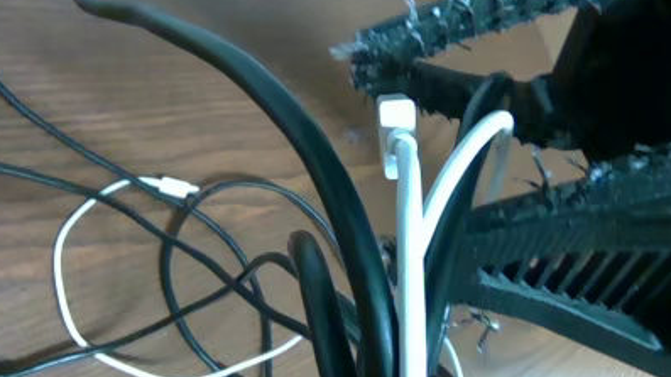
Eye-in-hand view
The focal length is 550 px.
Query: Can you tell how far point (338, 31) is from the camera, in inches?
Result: 21.4
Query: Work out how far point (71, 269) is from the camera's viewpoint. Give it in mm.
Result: 317
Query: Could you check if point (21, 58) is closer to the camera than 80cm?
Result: Yes.
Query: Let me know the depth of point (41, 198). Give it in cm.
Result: 31.9
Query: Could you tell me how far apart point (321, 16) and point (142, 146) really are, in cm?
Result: 24.2
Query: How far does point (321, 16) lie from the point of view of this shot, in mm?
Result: 535
